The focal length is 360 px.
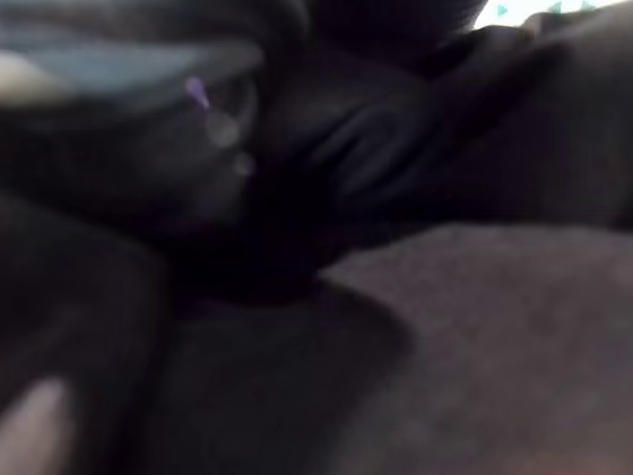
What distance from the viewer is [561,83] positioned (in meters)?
0.061

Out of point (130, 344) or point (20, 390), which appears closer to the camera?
point (130, 344)

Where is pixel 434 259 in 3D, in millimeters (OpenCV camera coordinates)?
(17, 3, 54)

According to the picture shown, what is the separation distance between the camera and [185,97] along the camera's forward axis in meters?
0.063

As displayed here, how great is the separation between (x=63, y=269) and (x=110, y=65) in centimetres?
3.4

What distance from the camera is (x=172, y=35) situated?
0.198 feet

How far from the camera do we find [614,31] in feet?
0.224

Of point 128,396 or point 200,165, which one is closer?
point 128,396

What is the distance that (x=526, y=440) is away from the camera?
0.078m

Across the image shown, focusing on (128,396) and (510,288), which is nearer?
(128,396)

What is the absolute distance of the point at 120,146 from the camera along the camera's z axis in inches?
2.40

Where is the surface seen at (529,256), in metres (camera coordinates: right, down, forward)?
(0.041, 0.004, 0.071)

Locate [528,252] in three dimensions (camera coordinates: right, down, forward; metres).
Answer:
(0.035, 0.003, 0.061)

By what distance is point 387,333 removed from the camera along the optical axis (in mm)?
52

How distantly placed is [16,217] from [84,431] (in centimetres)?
4.2

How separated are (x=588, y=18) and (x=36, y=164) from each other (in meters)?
0.102

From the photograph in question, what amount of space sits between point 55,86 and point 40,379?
0.178 feet

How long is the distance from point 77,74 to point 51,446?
2.50 inches

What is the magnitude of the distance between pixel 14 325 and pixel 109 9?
48mm

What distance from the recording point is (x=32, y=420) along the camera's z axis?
6.1 centimetres

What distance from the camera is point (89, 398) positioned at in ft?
0.218
